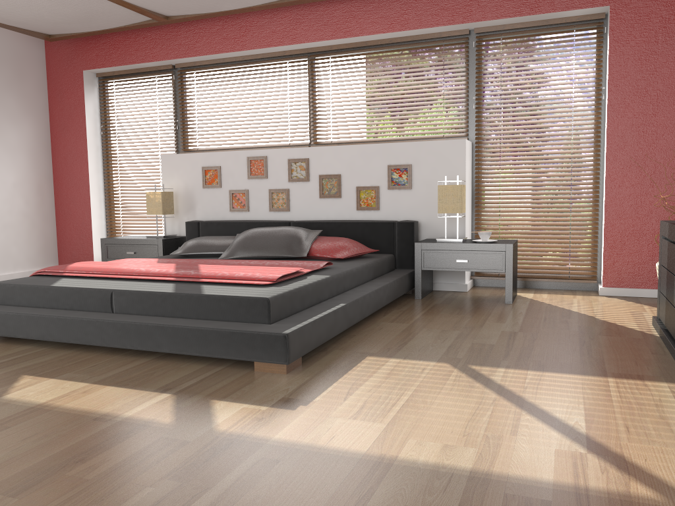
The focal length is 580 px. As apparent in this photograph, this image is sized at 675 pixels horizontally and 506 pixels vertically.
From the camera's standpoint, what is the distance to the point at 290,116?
5386mm

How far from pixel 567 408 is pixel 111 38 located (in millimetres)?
5526

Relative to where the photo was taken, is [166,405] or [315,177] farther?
[315,177]

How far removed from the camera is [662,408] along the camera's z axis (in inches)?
81.8

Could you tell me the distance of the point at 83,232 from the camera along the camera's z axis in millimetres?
6191

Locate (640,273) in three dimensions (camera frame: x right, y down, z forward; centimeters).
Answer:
(222, 15, 428)

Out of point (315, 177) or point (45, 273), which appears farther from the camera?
point (315, 177)

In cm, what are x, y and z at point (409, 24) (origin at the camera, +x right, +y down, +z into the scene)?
(58, -185, 472)

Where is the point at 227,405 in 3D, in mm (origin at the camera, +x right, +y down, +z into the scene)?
(-411, 571, 2187)

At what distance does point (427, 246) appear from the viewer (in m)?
4.29

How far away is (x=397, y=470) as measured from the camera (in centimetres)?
165

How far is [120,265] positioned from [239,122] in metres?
2.39

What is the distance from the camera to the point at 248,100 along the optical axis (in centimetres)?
554

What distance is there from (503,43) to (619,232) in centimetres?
172

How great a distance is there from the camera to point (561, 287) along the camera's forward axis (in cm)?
468

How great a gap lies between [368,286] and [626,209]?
80.4 inches

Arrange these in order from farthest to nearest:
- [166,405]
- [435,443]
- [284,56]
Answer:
[284,56]
[166,405]
[435,443]

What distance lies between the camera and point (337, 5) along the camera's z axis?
4.93 metres

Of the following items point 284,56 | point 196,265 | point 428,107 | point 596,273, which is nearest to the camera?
point 196,265

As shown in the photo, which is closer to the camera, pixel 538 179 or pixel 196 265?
pixel 196 265

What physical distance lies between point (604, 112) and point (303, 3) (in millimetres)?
2546

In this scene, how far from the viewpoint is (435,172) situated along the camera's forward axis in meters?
4.66

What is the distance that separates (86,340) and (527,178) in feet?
11.3
